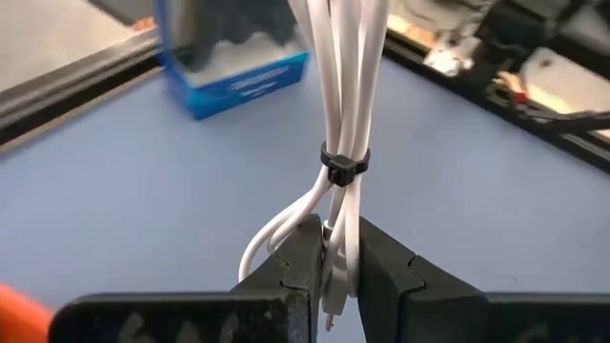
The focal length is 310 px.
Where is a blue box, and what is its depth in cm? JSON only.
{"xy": [235, 56], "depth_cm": 35.2}
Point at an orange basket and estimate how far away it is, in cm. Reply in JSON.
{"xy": [26, 317], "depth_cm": 16.1}
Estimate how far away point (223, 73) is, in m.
0.345
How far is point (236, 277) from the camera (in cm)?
25.6
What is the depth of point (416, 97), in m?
0.512
